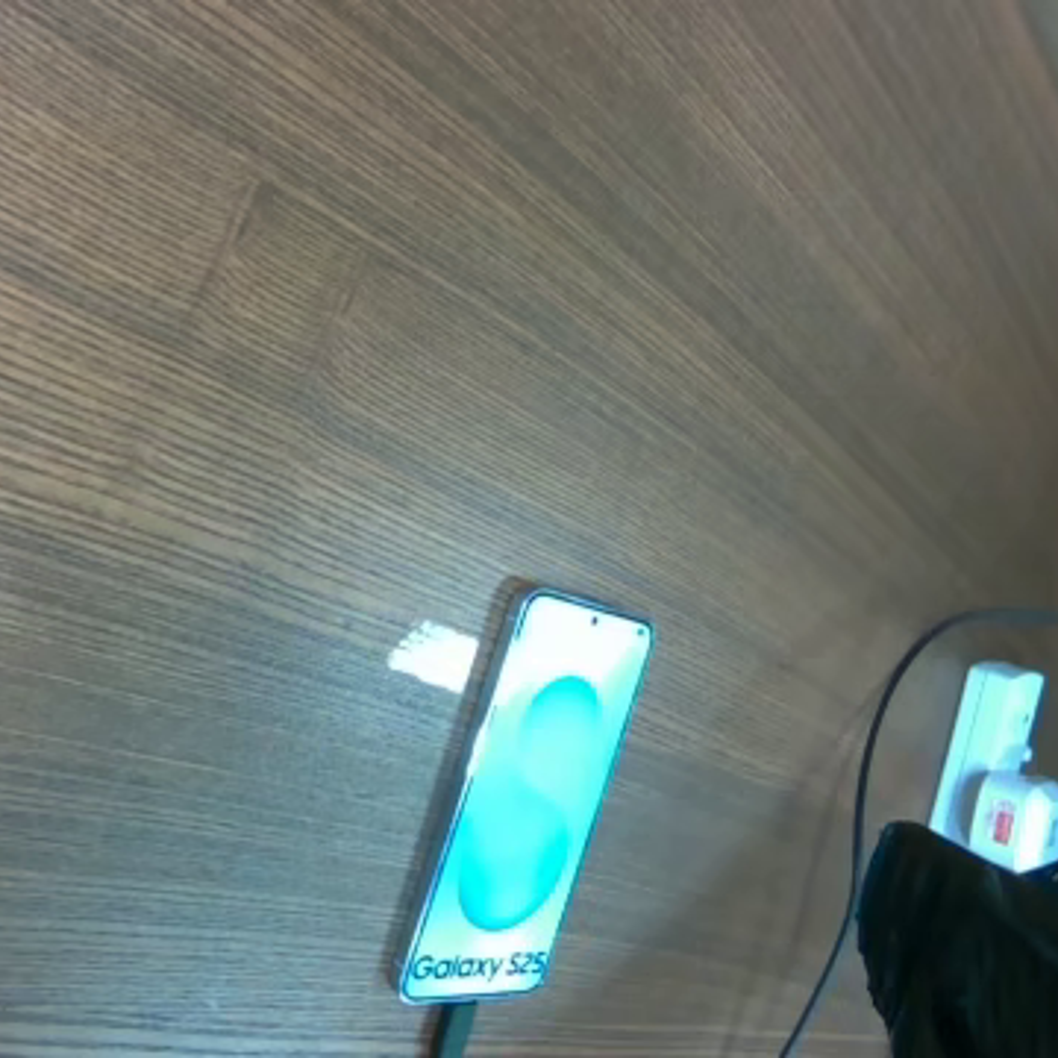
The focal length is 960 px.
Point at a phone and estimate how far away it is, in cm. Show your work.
Pixel: (574, 650)
Edge pixels: (466, 997), (589, 602)
Size in pixels = sqrt((589 - 466)^2 + (997 - 602)^2) = 414 px
True size: about 14.5 cm
Distance = focal length * true size / size in pixels = 960 * 14.5 / 414 = 33.6 cm
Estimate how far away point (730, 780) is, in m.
0.419
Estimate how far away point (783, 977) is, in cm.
48.2
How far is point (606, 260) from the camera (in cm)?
31.8
